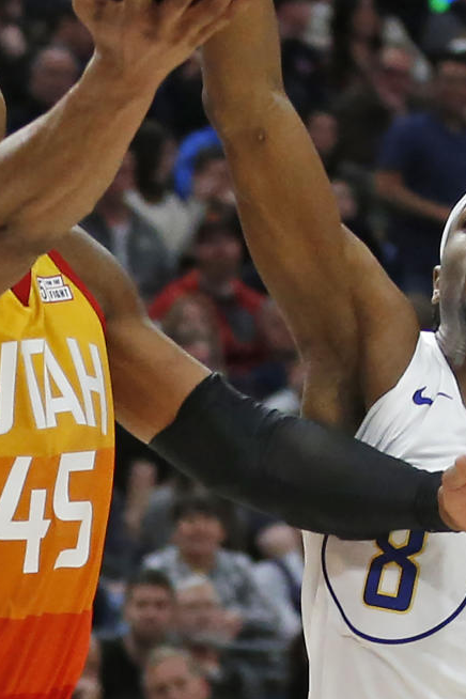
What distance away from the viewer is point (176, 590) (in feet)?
56.2

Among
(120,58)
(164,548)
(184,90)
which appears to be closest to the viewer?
(120,58)

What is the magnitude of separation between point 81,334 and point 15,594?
0.64m

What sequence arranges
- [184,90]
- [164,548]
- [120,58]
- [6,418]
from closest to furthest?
1. [120,58]
2. [6,418]
3. [164,548]
4. [184,90]

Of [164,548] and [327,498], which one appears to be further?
[164,548]

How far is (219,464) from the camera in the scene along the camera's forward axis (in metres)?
8.58

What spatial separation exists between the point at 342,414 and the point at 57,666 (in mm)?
1454

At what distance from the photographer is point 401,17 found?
26434 millimetres

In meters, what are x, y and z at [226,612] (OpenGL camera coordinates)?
(-0.03, -1.02, -17.39)

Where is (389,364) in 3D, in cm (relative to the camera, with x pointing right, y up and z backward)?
(31, -3, -888)

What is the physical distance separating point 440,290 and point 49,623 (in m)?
1.85

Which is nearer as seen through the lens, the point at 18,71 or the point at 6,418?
the point at 6,418

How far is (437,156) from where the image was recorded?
22035mm

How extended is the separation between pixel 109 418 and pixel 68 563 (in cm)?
34

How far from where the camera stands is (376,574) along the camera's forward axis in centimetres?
856

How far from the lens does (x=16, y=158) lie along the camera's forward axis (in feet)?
21.4

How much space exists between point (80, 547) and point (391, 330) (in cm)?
143

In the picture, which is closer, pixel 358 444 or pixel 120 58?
pixel 120 58

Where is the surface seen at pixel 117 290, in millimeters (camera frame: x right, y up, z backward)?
(-221, 113, -8520)

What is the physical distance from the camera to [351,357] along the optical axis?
8.94m

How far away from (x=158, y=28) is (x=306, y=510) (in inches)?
91.2

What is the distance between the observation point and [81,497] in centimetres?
764

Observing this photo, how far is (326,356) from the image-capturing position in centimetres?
897
